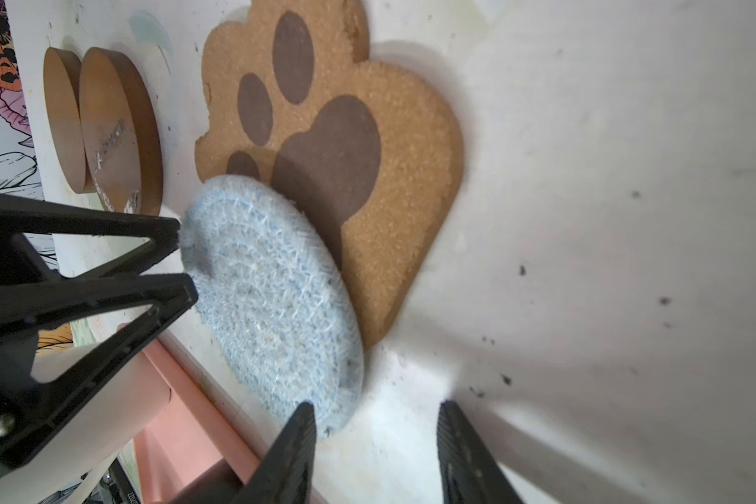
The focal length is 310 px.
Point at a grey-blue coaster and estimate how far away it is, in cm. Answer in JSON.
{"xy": [274, 306], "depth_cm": 11.7}
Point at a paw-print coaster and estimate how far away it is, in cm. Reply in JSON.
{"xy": [327, 122], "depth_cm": 9.7}
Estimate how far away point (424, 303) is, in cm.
9.4
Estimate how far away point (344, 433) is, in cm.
13.0
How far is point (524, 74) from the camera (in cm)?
6.9
